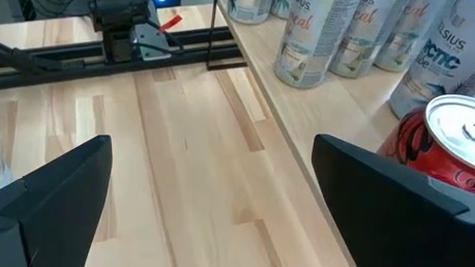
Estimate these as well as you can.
Query: If we only count the gripper's forward direction, how far is the red cola can @ (455,139) from the fingertips? Answer in a sentence.
Result: Depth-wise, along the approach, the red cola can @ (455,139) lies in front of the fingers by 59 mm.
Query: How far do you have to raise or lower the gripper, in its own frame, to point straight at the white can @ (474,41)? Answer in a sentence.
Result: To line the gripper up with the white can @ (474,41) in its own frame, it must move 3 mm up.
Query: Quick check: fingertips to the white can @ (474,41), along the approach axis, how far? Answer in a sentence.
Result: Along the tool axis, the white can @ (474,41) sits beyond the tool tip by 164 mm.
Query: State the lateral offset of the white can @ (474,41) with respect to the gripper tips. Answer in a sentence.
Result: Compared with the fingertips, the white can @ (474,41) sits off to the side by 214 mm to the right.
